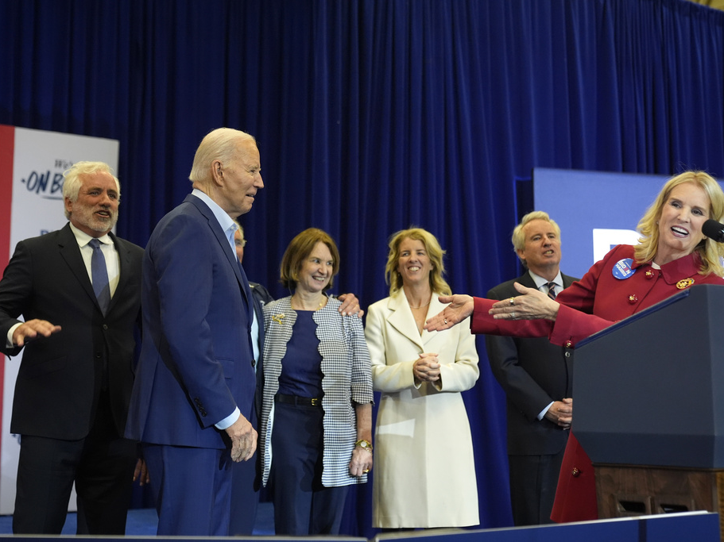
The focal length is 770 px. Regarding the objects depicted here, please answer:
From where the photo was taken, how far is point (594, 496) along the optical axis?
1.76 metres

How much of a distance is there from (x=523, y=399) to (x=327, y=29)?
10.4 feet

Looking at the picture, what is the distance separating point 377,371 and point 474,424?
7.65ft

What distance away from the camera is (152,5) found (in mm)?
5210

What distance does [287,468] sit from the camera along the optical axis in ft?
9.74

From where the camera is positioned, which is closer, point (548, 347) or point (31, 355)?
point (31, 355)

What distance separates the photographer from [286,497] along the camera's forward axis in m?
2.97

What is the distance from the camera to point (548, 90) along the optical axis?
5966 mm

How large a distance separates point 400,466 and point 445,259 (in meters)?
2.51

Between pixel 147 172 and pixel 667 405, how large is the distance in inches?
169

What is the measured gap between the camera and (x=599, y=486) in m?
1.58

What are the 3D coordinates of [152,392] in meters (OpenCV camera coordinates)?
(-0.55, 0.32, 2.04)

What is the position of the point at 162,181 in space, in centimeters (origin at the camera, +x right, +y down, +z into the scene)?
(-133, -60, 515)

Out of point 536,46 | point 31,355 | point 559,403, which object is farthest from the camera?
point 536,46

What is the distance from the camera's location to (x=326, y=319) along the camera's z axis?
321cm

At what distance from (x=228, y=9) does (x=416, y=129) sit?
155cm

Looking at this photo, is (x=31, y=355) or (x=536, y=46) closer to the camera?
(x=31, y=355)

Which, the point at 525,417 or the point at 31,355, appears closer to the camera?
the point at 31,355

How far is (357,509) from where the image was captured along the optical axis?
5043 millimetres

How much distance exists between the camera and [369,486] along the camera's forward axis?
5043 mm

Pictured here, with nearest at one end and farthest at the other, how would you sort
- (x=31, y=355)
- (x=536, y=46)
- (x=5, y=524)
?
(x=31, y=355) → (x=5, y=524) → (x=536, y=46)

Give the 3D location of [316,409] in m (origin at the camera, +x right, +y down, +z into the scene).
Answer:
(-0.18, 0.55, 3.06)

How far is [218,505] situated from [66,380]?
2.50ft
